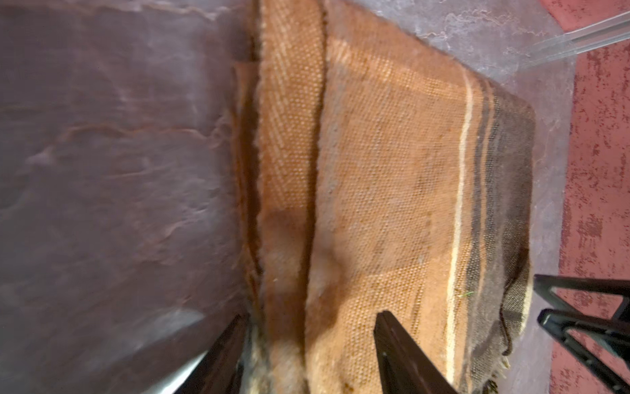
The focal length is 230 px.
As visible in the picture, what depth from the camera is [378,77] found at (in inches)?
3.69

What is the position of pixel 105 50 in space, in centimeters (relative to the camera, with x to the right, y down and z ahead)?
(-6.6, -4.3, 7.0)

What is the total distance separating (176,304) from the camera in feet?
0.284

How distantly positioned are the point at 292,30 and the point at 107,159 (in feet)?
0.236

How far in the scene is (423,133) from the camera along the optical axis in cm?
11.6

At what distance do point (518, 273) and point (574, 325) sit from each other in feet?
0.151

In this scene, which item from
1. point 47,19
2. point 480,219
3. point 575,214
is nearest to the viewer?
point 47,19

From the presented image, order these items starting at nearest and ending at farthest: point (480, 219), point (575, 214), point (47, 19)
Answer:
1. point (47, 19)
2. point (480, 219)
3. point (575, 214)

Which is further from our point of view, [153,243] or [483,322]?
[483,322]

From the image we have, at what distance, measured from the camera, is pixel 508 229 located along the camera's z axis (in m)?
0.192

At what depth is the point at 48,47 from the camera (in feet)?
0.208

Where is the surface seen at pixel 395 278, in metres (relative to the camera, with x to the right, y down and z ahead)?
(0.041, 0.039, 0.116)

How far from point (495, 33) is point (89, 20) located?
1.002 feet

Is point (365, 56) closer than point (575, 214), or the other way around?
point (365, 56)

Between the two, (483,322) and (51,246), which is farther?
(483,322)

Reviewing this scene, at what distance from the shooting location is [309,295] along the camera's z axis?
0.300ft

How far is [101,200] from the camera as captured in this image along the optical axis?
0.238 ft

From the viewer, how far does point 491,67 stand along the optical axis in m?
0.221

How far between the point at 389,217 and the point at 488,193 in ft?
0.352

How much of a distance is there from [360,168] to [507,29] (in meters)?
0.277

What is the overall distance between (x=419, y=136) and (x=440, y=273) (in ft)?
0.259

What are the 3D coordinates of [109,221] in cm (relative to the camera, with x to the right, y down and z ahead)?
(-6.7, 0.8, 7.4)

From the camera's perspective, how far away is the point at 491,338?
18.7cm
